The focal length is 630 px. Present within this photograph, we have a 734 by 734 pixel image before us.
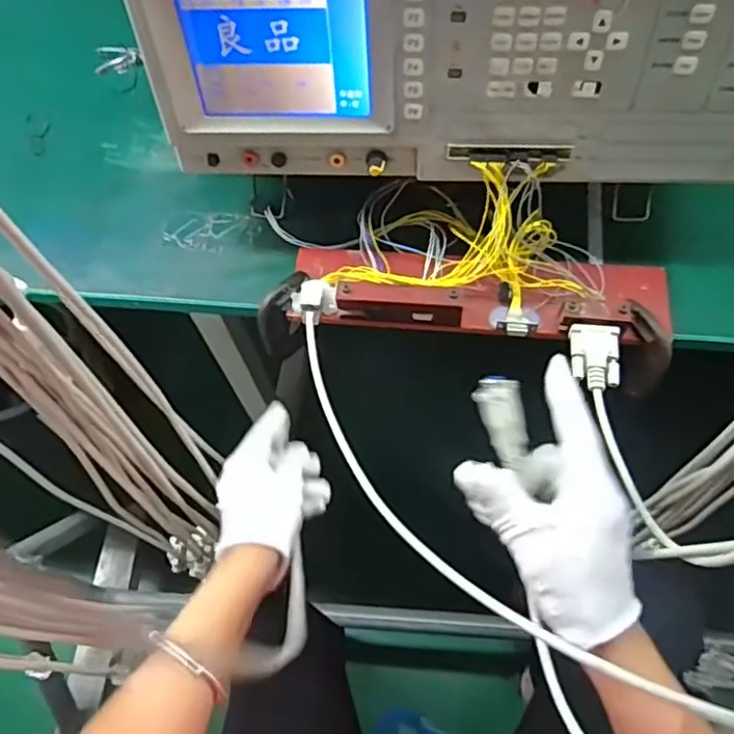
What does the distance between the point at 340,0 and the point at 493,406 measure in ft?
0.865

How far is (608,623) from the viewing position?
0.343 meters

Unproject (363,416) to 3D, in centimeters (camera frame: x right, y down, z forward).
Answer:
(-0.3, 5.2, 66.1)

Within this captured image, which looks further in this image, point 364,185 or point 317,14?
point 364,185

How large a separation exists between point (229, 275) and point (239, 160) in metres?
0.100

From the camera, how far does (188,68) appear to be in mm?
428

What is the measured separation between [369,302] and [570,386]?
17.1 cm

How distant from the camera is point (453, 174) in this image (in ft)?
1.510

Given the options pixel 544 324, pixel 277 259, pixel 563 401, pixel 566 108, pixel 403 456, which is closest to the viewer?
pixel 563 401

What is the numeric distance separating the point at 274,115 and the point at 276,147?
0.96 inches

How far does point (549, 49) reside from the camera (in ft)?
1.288

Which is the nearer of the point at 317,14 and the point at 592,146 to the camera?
the point at 317,14

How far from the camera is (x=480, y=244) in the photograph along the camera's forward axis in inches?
18.87

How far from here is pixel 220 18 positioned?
405 millimetres

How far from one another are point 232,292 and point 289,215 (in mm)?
90

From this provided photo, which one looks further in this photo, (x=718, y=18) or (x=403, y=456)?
(x=403, y=456)

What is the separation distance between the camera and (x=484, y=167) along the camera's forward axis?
448 mm

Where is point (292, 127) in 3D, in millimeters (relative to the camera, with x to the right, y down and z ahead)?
(-54, -173, 456)

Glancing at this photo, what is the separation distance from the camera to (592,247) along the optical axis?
53.1 cm

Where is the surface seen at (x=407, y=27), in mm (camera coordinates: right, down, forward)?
(25, -209, 390)

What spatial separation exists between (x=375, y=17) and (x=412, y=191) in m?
0.175

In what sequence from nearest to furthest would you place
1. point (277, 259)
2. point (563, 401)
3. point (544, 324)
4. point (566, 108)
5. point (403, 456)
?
point (563, 401) < point (566, 108) < point (544, 324) < point (277, 259) < point (403, 456)

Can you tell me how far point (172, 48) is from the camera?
418mm
